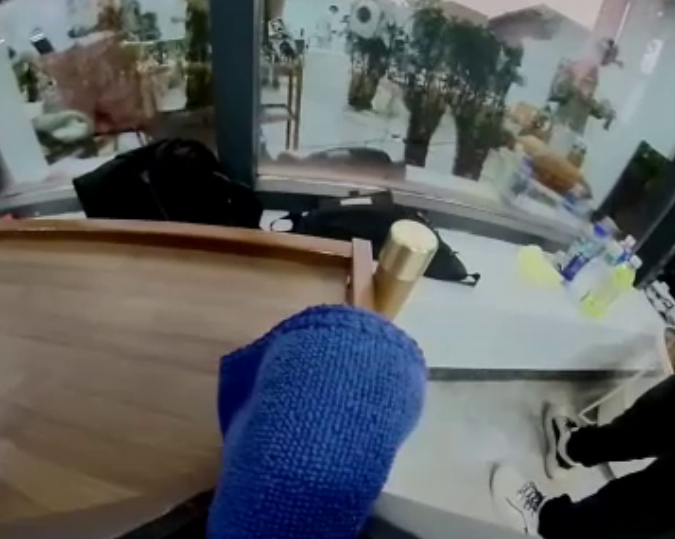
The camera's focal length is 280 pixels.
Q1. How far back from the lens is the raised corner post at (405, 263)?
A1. around 145 mm

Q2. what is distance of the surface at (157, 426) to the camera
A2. around 96 mm

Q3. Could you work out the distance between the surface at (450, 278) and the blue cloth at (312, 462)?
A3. around 659 mm

